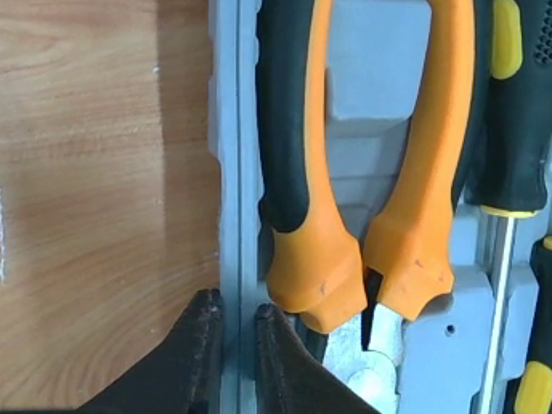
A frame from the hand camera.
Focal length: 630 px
Quick one: the spot at pixel [271, 93] or the spot at pixel [401, 308], which is farther out from the camera?
spot at pixel [401, 308]

What depth does the camera see the spot at pixel [530, 79] at? Measure in meters. Leave out the unit.
0.150

How far off is the spot at pixel [390, 212] from whoever took this picture? Measure in meters. Leave out the unit.
0.152

